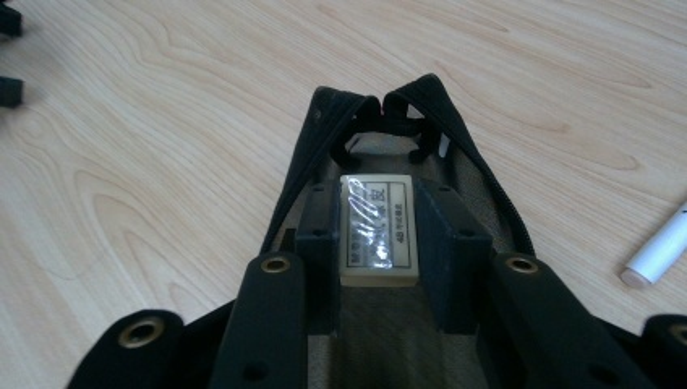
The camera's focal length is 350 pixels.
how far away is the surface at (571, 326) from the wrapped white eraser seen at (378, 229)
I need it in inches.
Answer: 2.2
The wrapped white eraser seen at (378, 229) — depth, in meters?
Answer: 0.102
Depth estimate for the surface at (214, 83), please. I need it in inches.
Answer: 10.5
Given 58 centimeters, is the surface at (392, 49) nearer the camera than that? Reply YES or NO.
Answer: YES
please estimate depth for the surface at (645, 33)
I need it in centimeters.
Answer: 24.7
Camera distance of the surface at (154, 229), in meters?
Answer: 0.213
